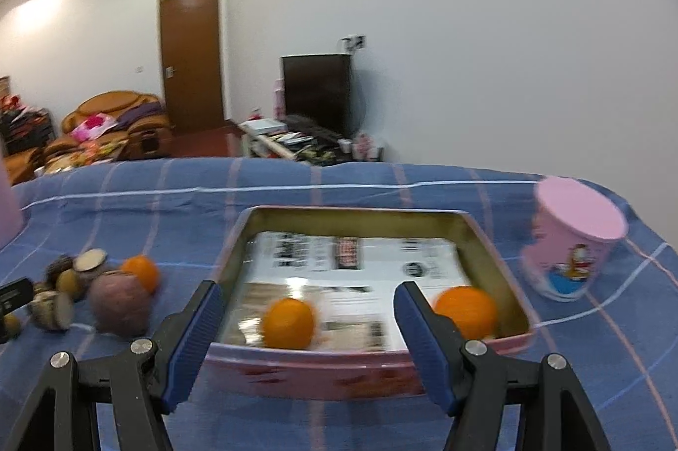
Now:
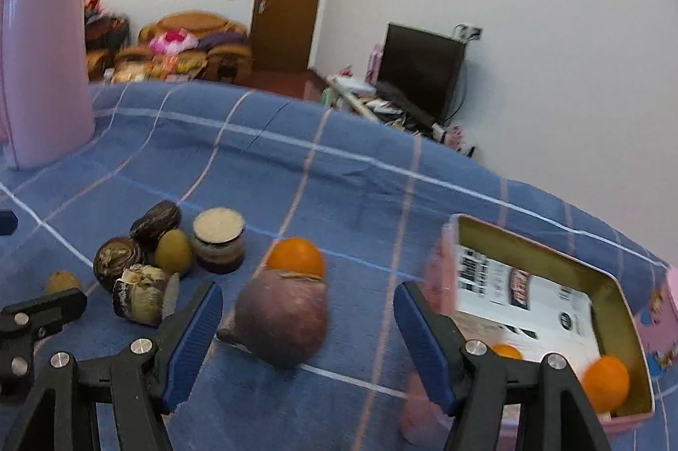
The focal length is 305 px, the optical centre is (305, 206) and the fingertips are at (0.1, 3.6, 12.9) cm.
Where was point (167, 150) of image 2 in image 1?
[70, 223]
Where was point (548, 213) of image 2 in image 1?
[374, 180]
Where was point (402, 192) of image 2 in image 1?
[224, 205]
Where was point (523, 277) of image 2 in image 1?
[351, 243]
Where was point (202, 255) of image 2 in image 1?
[83, 281]
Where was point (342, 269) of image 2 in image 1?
[179, 273]
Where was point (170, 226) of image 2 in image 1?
[65, 268]
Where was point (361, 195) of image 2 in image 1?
[193, 217]
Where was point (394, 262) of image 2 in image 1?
[217, 260]
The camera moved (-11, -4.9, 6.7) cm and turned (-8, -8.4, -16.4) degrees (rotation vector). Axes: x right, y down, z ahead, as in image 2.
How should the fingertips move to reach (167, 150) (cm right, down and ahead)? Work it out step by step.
Same point in image 1: (70, 223)
Lens distortion: too large to triangulate
Depth ≈ 28.2 cm
Right of the camera ≈ -14.0 cm
Down from the camera ≈ -5.6 cm
Offset = (right, down, depth) − fingertips = (-14.0, -5.6, 28.2) − (0.1, 3.6, 12.9) = (-14.1, -9.2, 15.3) cm
Between the fingers? no
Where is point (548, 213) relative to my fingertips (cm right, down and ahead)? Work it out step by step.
Same point in image 1: (374, 180)
Lens distortion: too large to triangulate
Depth ≈ 22.2 cm
Right of the camera ≈ 23.2 cm
Down from the camera ≈ 0.7 cm
Offset = (right, down, depth) − fingertips = (23.2, 0.7, 22.2) − (0.1, 3.6, 12.9) = (23.1, -2.9, 9.3) cm
Between the fingers? no
